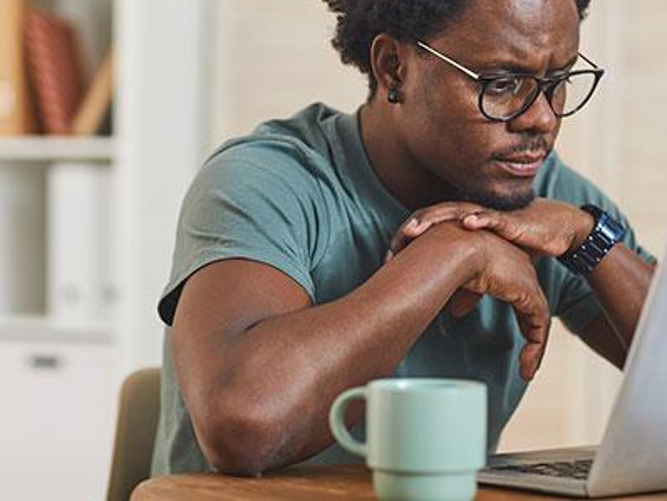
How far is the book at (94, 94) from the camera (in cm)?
665.5
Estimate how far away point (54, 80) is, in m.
6.694
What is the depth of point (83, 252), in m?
6.556
